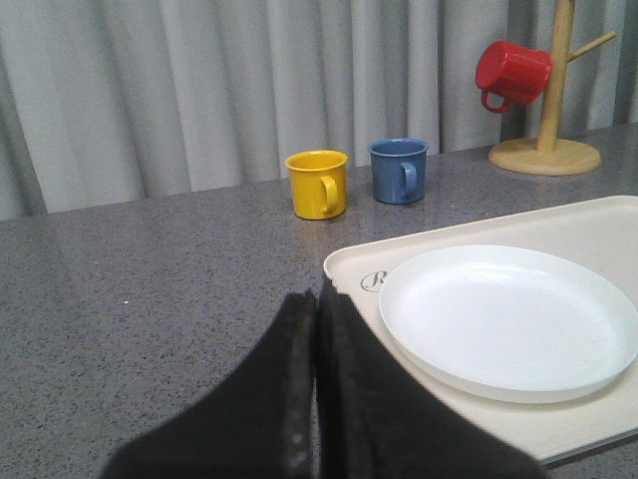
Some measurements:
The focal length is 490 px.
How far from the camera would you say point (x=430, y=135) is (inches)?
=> roughly 31.9 in
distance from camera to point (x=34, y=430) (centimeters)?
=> roughly 32.6 cm
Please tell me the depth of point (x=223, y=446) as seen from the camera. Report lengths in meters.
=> roughly 0.059 m
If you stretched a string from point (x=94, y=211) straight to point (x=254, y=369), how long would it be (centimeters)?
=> roughly 69.3 cm
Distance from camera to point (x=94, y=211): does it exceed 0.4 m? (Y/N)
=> Y
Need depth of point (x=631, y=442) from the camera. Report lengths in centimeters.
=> roughly 28.1 cm
